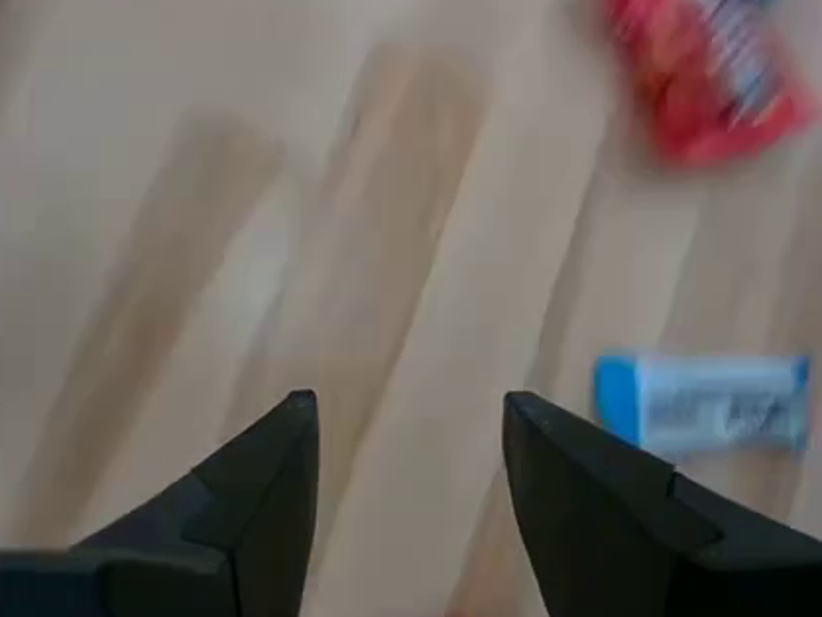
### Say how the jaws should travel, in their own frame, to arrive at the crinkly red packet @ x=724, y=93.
117 millimeters right, then 50 millimeters up, then 134 millimeters forward

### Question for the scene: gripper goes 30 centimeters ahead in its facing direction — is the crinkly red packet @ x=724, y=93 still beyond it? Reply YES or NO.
NO

